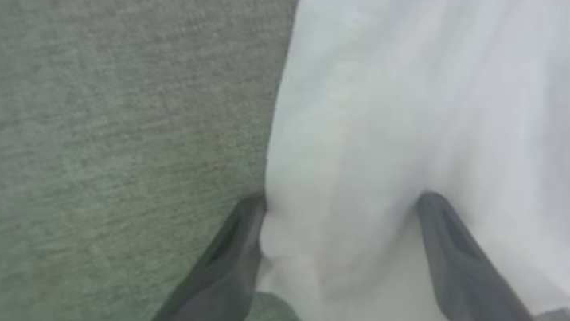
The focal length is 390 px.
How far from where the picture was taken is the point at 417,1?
0.092 meters

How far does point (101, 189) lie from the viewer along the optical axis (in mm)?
98

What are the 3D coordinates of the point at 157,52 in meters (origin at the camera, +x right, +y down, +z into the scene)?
(-0.028, -0.024, 0.094)

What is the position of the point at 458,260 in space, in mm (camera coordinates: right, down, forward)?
(36, 21, 75)

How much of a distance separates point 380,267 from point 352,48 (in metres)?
0.057

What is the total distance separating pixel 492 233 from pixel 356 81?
5.8 cm

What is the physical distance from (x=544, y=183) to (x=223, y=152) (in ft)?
0.287

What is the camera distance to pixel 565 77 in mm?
97

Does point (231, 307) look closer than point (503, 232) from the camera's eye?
Yes

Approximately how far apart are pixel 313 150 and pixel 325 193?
11 mm

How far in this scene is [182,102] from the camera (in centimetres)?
9.5

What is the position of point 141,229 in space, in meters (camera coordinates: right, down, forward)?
(-0.033, 0.016, 0.099)

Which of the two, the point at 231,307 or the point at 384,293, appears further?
the point at 384,293

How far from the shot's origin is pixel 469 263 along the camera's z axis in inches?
2.91

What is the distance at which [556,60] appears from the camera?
0.096 meters

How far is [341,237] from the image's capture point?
0.323ft

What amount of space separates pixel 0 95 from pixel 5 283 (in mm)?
43

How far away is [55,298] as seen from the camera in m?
0.102

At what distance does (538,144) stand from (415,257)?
4.7 centimetres

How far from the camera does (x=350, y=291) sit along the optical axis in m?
0.101

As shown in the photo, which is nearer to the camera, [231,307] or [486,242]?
[231,307]
